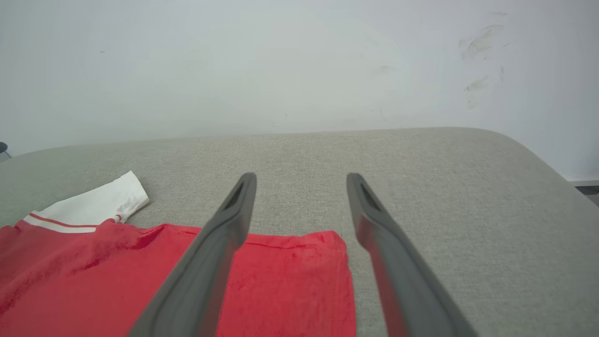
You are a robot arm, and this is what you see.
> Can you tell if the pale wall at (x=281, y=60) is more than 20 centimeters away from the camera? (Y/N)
Y
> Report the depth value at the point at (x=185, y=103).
About 58.4 centimeters
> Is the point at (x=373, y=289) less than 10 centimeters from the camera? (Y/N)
N
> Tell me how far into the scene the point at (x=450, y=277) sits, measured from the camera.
About 19.4 centimeters
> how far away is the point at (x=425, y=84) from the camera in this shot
About 51.4 centimeters
